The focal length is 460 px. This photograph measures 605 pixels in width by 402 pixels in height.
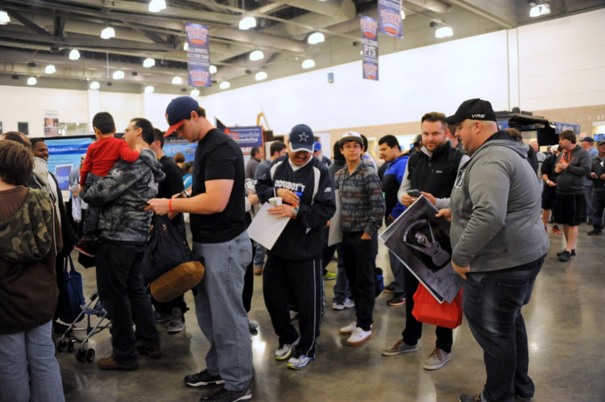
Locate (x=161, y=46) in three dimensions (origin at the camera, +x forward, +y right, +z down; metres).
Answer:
(14.72, -4.53, -4.98)

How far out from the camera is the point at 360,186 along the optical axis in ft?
12.0

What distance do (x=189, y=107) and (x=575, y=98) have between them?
1199cm

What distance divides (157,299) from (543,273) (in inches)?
189

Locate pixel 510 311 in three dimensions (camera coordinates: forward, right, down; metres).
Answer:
(2.28, 1.04, 0.55)

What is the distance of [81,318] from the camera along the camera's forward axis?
3734mm

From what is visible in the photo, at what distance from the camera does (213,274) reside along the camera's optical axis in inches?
104

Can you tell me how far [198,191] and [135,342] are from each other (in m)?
1.46

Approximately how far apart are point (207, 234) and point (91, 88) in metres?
18.9

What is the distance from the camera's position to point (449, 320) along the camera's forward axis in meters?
2.77

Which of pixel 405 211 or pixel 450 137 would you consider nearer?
pixel 405 211

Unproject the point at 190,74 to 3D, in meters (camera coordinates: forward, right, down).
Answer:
(10.85, -2.65, -3.01)

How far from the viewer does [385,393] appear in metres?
2.82

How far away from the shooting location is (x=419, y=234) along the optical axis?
2824 mm

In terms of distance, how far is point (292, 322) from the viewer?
4242mm

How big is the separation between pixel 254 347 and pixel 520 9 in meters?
12.4

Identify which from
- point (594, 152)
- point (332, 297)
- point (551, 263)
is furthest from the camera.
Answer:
point (594, 152)

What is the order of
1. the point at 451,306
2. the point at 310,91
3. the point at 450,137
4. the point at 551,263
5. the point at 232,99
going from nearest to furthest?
1. the point at 451,306
2. the point at 450,137
3. the point at 551,263
4. the point at 310,91
5. the point at 232,99

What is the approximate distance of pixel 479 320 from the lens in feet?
7.69

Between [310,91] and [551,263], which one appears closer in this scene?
[551,263]

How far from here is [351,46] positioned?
1582 cm

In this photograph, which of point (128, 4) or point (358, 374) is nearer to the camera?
point (358, 374)

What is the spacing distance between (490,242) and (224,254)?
143cm
